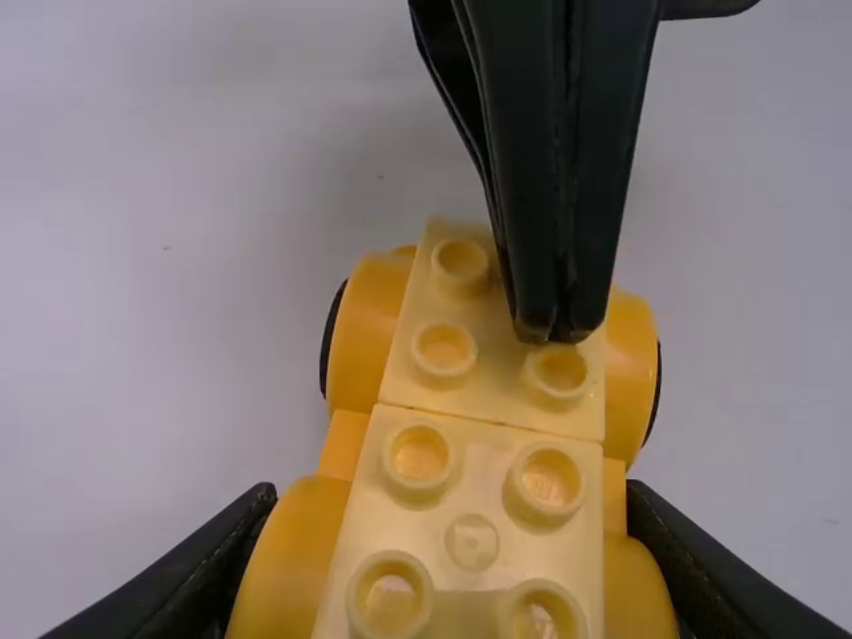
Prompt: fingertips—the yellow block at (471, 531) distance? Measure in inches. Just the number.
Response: 1.3

